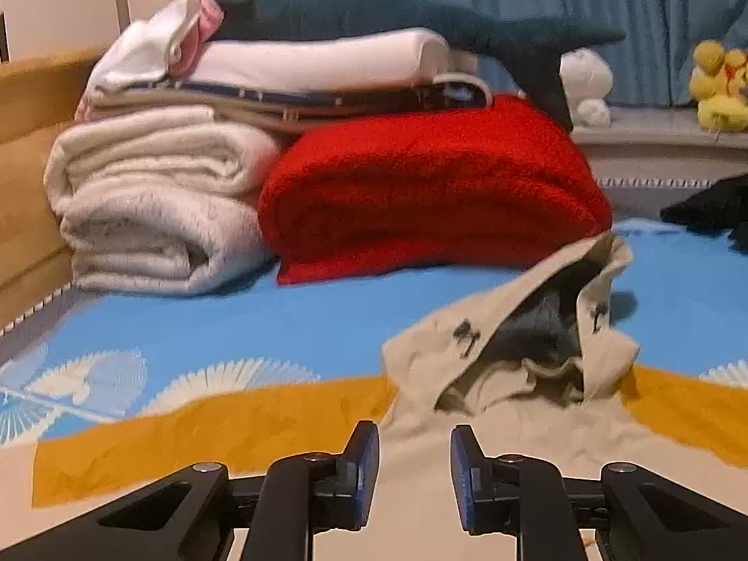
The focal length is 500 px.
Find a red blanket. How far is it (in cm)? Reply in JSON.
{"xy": [458, 187], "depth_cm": 74.0}
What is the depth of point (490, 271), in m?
0.82
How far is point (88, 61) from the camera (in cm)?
107.0
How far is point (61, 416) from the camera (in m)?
0.58
